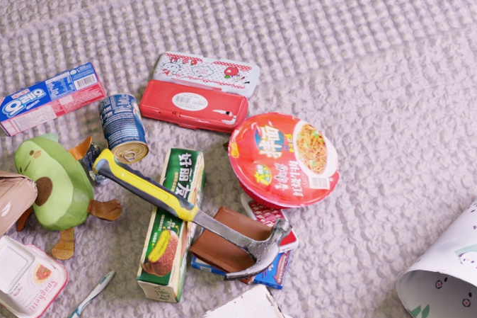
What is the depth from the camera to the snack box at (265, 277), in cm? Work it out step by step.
Opposite edges: (192, 267), (299, 240)
Real size across the view ≈ 18.6 cm
Apparent size = √((299 − 192)² + (267 − 240)²) = 110 px
Focal length ≈ 650 px
Depth = focal length × real size / apparent size = 650 × 18.6 / 110 = 109.9 cm
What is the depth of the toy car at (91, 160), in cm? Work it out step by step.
Opposite edges: (87, 150), (105, 182)
Real size across the view ≈ 6.8 cm
Apparent size = √((105 − 87)² + (182 − 150)²) = 37 px
Depth = focal length × real size / apparent size = 650 × 6.8 / 37 = 119.5 cm
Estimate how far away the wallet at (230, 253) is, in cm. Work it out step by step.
Opposite edges: (200, 232), (254, 262)
Real size across the view ≈ 10.1 cm
Apparent size = √((254 − 200)² + (262 − 232)²) = 62 px
Depth = focal length × real size / apparent size = 650 × 10.1 / 62 = 105.9 cm
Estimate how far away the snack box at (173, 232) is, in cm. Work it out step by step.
Opposite edges: (188, 149), (156, 301)
Real size across the view ≈ 25.9 cm
Apparent size = √((188 − 156)² + (301 − 149)²) = 155 px
Depth = focal length × real size / apparent size = 650 × 25.9 / 155 = 108.6 cm
